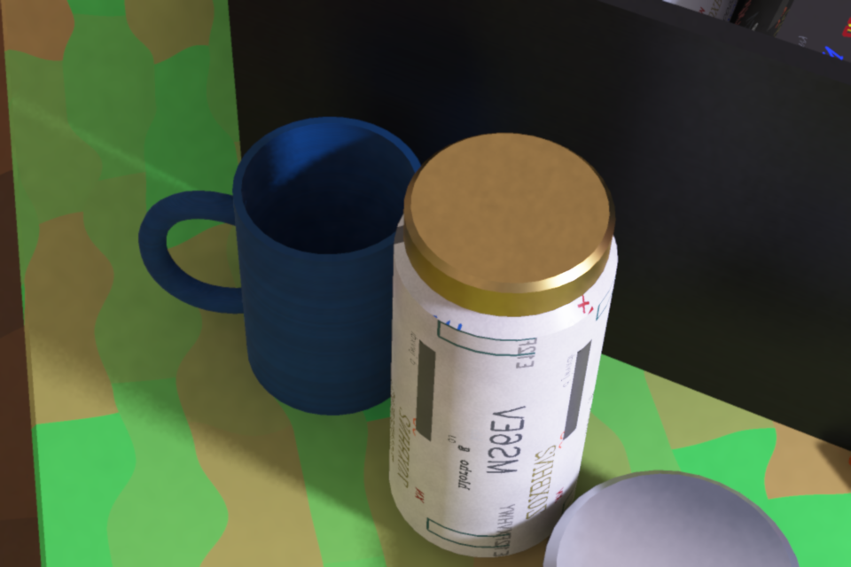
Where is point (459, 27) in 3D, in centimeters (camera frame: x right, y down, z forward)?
(1.1, -8.3, 55.0)

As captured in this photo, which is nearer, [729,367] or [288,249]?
[288,249]

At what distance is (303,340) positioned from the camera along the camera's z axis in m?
0.587

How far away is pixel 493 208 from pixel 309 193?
0.146 meters

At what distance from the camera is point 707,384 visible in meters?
0.627

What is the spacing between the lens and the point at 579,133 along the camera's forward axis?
22.07 inches

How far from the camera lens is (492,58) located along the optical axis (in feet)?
1.814

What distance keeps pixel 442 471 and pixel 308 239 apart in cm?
13.0

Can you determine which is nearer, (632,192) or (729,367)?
(632,192)

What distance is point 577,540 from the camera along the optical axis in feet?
1.810

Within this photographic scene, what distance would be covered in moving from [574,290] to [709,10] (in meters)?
0.182

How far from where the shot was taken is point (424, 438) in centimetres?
53.8

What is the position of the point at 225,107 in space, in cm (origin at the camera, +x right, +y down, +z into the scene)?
(-8.5, -7.5, 71.8)

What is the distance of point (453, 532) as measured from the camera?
571 millimetres

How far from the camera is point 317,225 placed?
2.074ft

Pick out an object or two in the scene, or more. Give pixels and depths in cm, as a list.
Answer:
- mug [292, 293]: 56.8 cm

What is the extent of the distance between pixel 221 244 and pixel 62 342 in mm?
75
